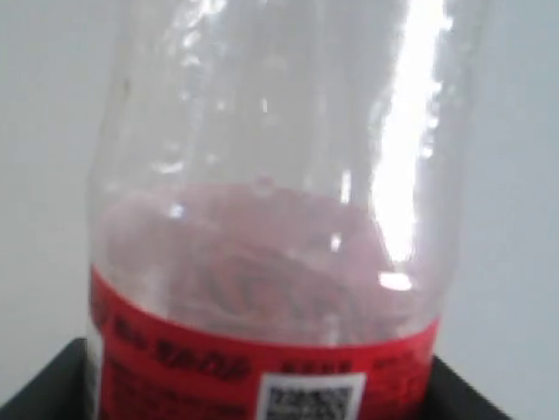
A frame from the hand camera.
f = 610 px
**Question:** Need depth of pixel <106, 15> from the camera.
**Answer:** about 33.6 centimeters

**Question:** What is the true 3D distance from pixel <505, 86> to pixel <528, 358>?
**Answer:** about 17.4 centimeters

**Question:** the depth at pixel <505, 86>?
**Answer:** about 31.6 centimeters

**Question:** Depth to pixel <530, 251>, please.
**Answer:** about 35.5 centimeters

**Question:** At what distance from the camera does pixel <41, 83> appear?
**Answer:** about 36.0 centimeters

